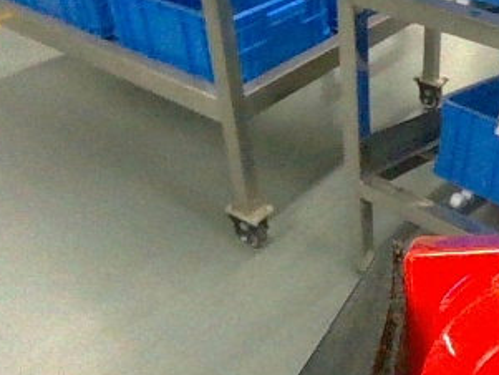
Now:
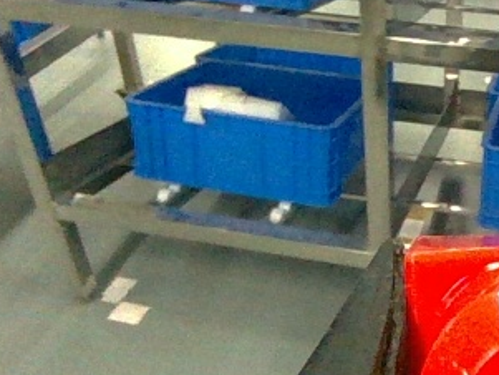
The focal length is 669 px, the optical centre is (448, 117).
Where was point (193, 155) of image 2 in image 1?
[493, 167]
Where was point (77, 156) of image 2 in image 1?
[386, 140]
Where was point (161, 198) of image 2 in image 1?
[454, 202]
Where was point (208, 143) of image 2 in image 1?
out of view
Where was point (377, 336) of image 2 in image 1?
on the gripper
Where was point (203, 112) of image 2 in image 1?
out of view
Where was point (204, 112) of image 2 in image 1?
out of view
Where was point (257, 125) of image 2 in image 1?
out of view
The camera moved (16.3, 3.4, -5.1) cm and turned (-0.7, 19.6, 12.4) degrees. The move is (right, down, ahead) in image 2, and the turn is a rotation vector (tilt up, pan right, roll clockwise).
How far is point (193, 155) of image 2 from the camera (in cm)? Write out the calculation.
Same point in image 1: (493, 167)
Lens distortion: small
Corrected for the turn = (493, 167) rotated by (0.7, -19.6, -12.4) degrees = (271, 175)
Parallax in x = 271 - 193 = 78 px
Pixels from centre = 271 - 448 = -177 px
Depth = (focal length × move right - pixels from centre × move ahead) / parallax = (669 × 16.3 - (-177) × (-5.1)) / 78 = (10904.7 - 902.7) / 78 = 10002 / 78 = 128.2 cm
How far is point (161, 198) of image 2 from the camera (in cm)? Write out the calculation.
Same point in image 1: (454, 202)
Lens distortion: small
Corrected for the turn = (454, 202) rotated by (0.7, -19.6, -12.4) degrees = (237, 220)
Parallax in x = 237 - 161 = 76 px
Pixels from centre = 237 - 448 = -211 px
Depth = (focal length × move right - pixels from centre × move ahead) / parallax = (669 × 16.3 - (-211) × (-5.1)) / 76 = (10904.7 - 1076.1) / 76 = 9828.6 / 76 = 129.3 cm
